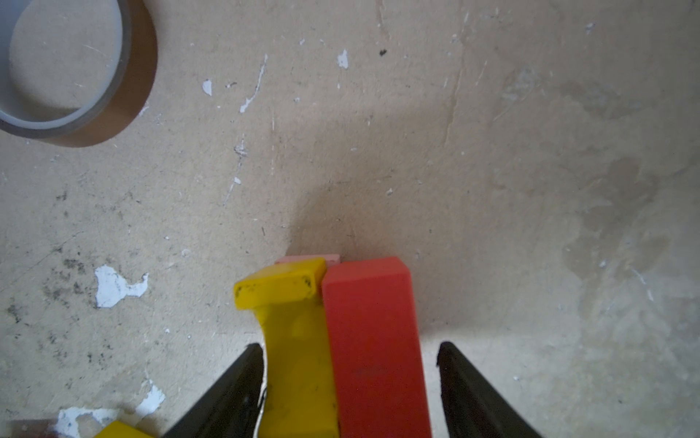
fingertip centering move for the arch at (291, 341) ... left: 0.019 metres, up: 0.012 metres
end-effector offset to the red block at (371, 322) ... right: 0.008 metres, up: 0.024 metres, back: 0.005 metres
